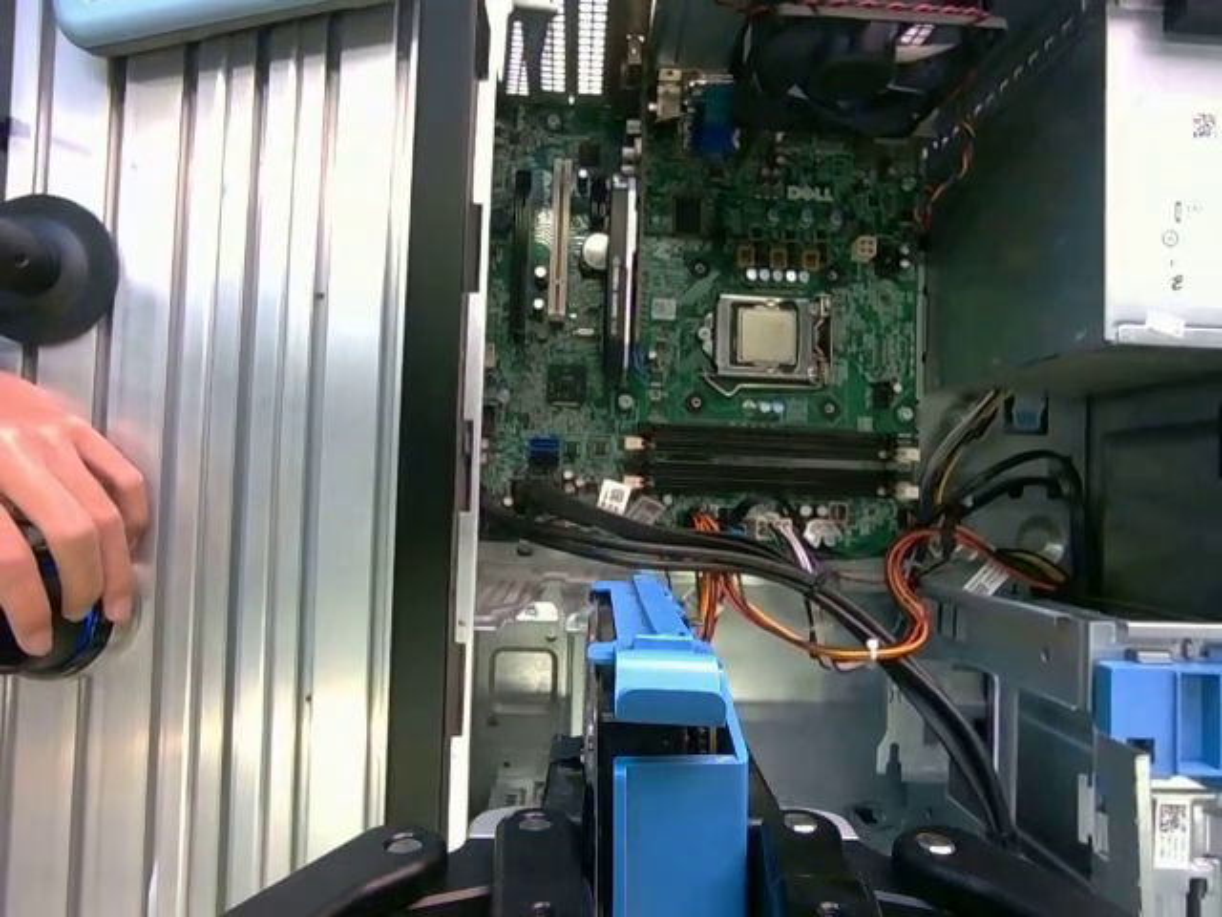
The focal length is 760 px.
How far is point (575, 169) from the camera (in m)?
0.414
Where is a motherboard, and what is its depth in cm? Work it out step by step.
Location: (707, 291)
Opposite edges: (695, 507), (715, 82)
Apparent size = sqrt((715 - 695)^2 + (507 - 82)^2) = 425 px
Real size: about 22.2 cm
Distance = focal length * real size / apparent size = 760 * 22.2 / 425 = 39.7 cm
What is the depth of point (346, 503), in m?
0.421
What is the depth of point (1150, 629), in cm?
26.8
